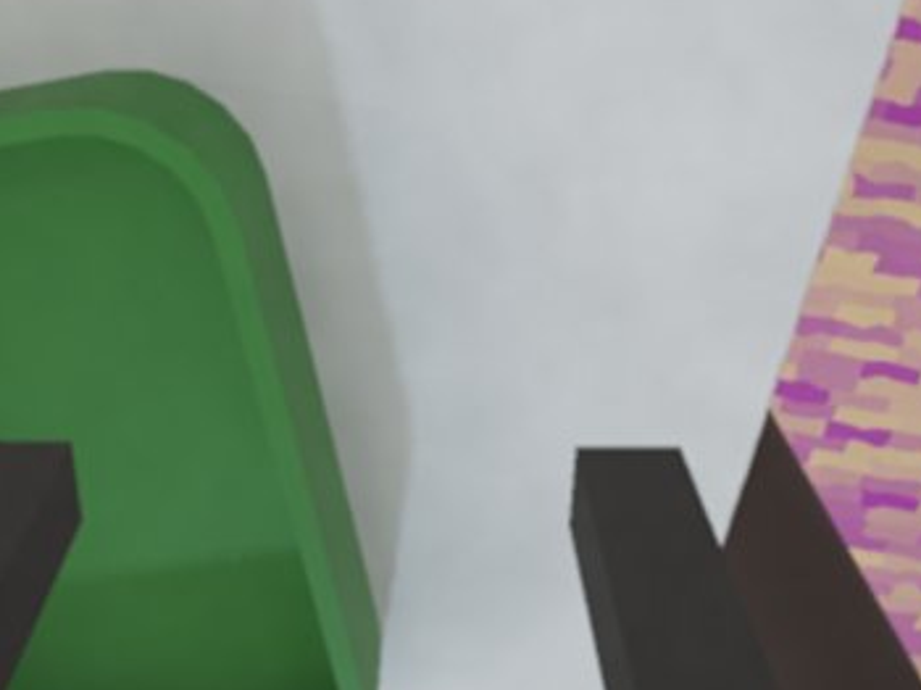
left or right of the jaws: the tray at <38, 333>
left
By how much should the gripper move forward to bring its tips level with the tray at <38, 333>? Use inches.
5.6 in
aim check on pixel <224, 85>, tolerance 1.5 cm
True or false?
false
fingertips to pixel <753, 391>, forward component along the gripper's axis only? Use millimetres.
139 mm
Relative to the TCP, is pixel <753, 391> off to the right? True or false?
true
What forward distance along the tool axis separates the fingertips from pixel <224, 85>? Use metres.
0.147 m
